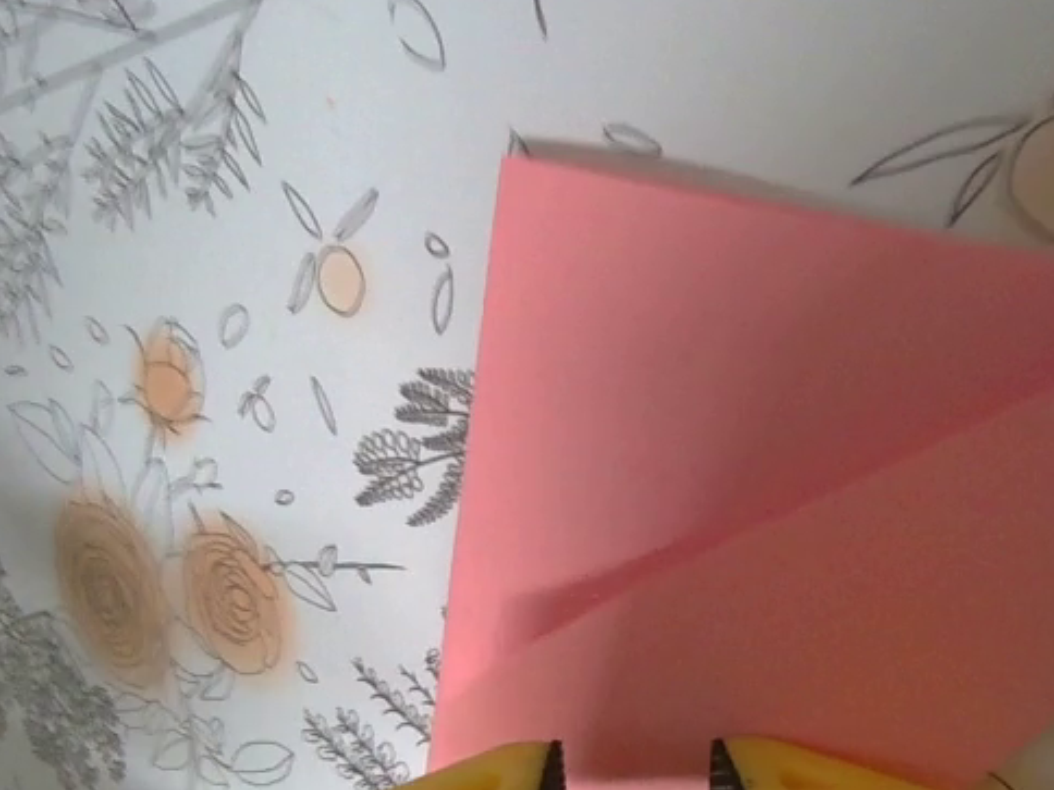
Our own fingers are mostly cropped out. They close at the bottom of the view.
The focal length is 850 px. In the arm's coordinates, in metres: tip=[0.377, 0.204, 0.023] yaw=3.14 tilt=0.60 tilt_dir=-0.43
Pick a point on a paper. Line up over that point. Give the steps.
Paper: at (843, 486)
Going straight down, the gripper lands at: (667, 752)
Error right in the image ≈ 0.020 m
Error up in the image ≈ 0.034 m
Image right, in the arm's axes = (cos(yaw), sin(yaw)) = (cos(3.14), sin(3.14)) = (-1.000, 0.002)
Image up, in the arm's axes = (-sin(yaw), cos(yaw)) = (-0.002, -1.000)
Move = error right · image right + error up · image up = 0.020 · (-1.000, 0.002) + 0.034 · (-0.002, -1.000) = (-0.020, -0.034) m
New position = tip + move = (0.377, 0.204) + (-0.020, -0.034) = (0.357, 0.170) m
Distance to move = √((-0.020)² + (-0.034)²) = 0.039 m
Lined up before the move (within 0.02 m)? 0.039 ≥ 0.02, so no
